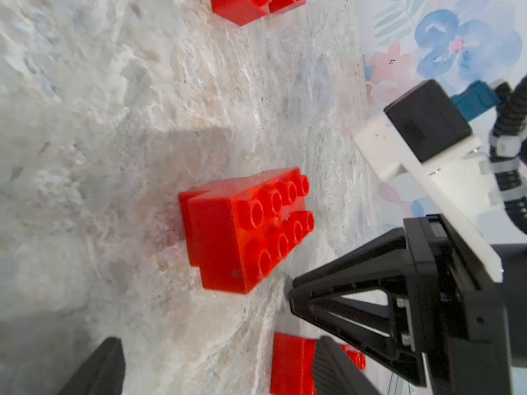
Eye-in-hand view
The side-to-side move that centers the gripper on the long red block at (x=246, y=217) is 0.3 inches to the right.
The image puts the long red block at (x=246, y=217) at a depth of 4.0 inches.
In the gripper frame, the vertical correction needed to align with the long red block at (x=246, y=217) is 1.1 inches up.
